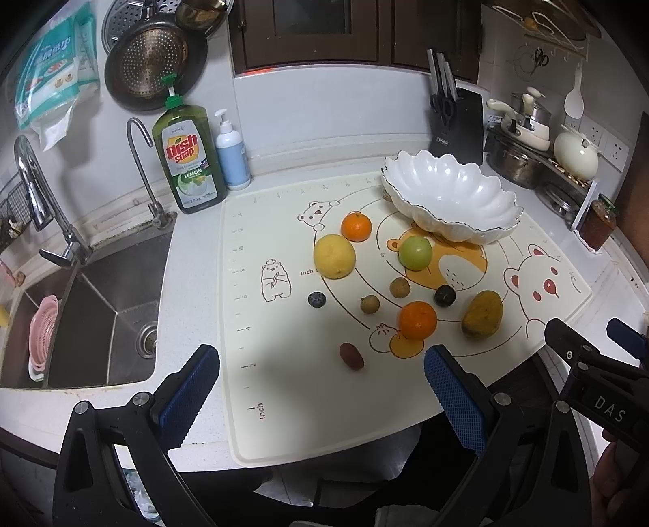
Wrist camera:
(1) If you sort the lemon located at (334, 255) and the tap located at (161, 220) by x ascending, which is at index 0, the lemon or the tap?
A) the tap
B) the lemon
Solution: A) the tap
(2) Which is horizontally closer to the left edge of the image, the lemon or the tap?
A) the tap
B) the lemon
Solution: A) the tap
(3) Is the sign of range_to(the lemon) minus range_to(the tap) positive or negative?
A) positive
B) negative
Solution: B) negative
